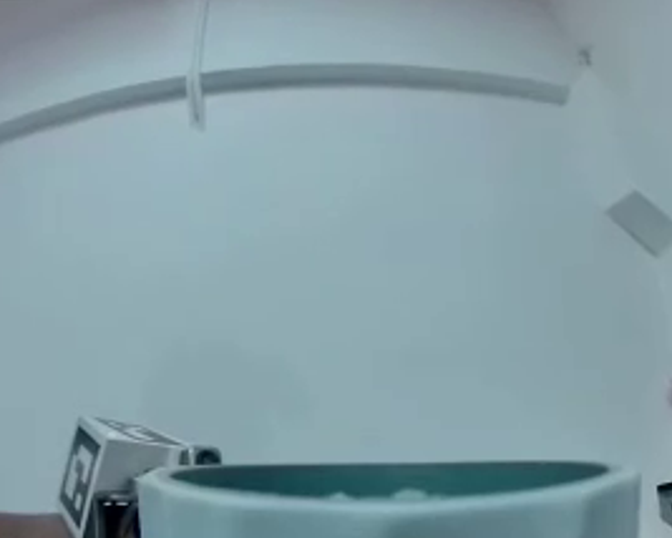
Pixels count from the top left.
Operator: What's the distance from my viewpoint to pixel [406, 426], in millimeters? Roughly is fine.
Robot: 761 mm.
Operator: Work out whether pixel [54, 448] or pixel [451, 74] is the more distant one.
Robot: Pixel [451, 74].
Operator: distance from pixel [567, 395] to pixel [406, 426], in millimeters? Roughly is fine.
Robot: 433 mm.
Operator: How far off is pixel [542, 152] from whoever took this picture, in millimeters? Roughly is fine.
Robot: 1110 mm.
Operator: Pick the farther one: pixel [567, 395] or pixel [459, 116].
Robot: Pixel [459, 116].
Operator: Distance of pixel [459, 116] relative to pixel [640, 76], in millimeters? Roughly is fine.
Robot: 679 mm.
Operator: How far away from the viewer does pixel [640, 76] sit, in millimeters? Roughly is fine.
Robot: 1032 mm.
